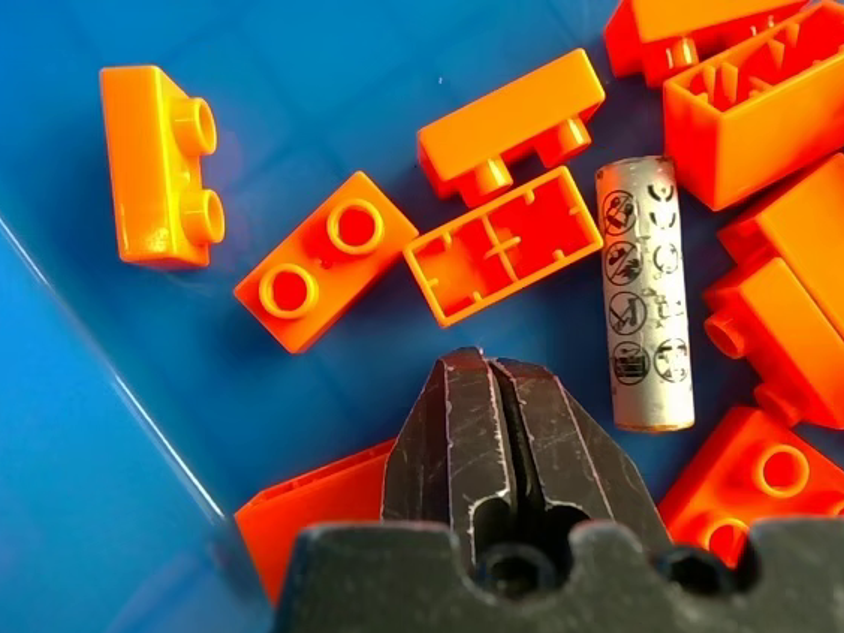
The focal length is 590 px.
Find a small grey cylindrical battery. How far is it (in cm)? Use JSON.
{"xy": [645, 292], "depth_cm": 10.1}
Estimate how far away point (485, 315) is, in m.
0.113
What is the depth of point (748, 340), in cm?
10.4
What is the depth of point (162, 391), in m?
0.111
